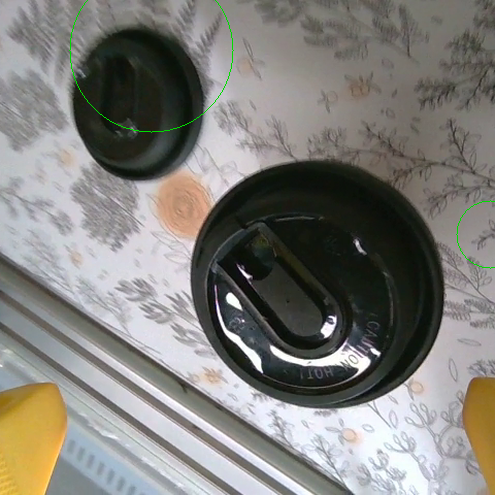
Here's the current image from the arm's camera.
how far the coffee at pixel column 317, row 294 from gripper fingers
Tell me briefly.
Around 1.6 in, I'd say.
